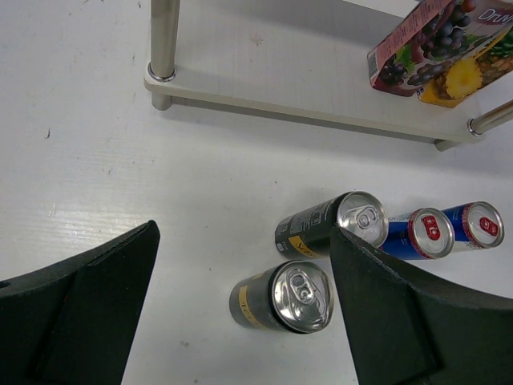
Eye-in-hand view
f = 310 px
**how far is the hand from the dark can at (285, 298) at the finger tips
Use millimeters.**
114 mm

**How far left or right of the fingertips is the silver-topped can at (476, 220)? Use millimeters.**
243 mm to the right

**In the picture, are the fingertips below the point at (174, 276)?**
no

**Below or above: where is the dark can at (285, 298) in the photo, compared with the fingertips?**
below

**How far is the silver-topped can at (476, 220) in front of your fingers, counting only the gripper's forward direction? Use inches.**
4.5 in

